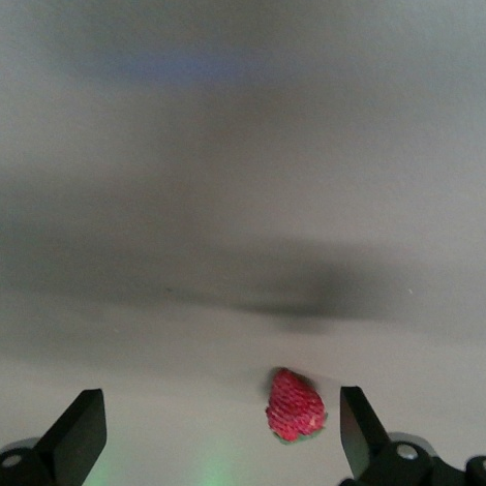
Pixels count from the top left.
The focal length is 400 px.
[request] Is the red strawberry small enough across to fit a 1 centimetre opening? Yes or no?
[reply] No.
